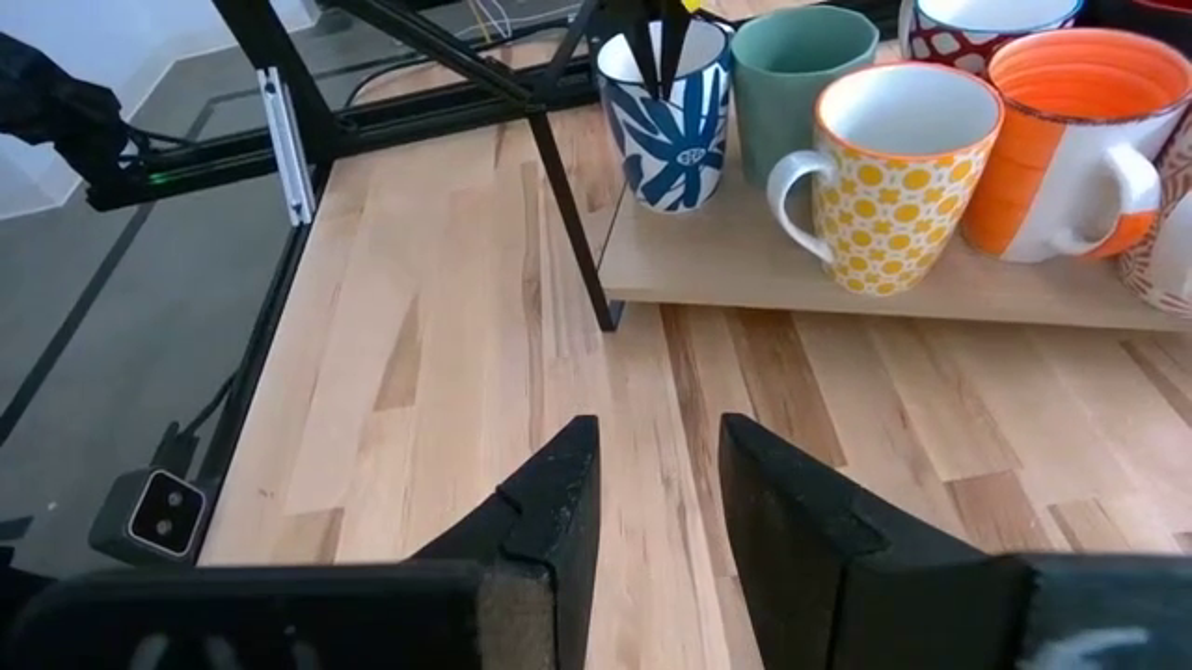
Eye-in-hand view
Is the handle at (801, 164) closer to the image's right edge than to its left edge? Yes
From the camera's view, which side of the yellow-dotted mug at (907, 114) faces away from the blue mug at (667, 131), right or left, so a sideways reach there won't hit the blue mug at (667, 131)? Right
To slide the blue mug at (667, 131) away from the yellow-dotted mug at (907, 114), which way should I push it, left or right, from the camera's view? Left
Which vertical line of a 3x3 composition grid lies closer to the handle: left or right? Right
